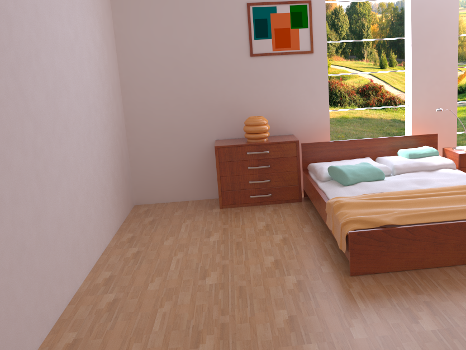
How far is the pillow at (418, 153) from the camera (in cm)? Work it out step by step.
Opposite edges: (397, 155), (437, 150)
Physical size ~ 39.3 cm
Apparent size = sqrt((437 - 397)**2 + (155 - 150)**2) = 40 px
Focal length ~ 500 px
Depth = focal length * physical size / apparent size = 500 * 39.3 / 40 = 491.2 cm
